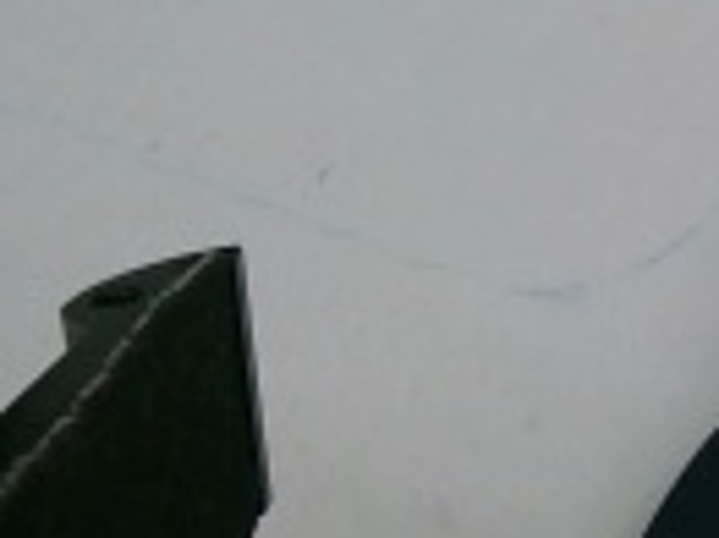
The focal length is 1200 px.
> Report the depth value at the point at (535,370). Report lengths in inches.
8.2 in
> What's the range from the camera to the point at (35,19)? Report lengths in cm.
30.2 cm
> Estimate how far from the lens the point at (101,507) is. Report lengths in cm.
7.8 cm
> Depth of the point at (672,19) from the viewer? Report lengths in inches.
10.5 in
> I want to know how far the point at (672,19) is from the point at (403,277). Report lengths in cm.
9.4 cm
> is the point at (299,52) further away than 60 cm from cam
No
